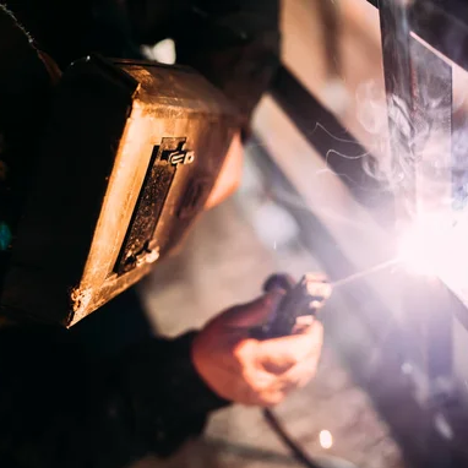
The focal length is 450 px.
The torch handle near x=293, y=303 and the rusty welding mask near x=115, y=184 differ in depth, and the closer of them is the rusty welding mask.
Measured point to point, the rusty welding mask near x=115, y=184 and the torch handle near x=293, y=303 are 0.278 metres apart.
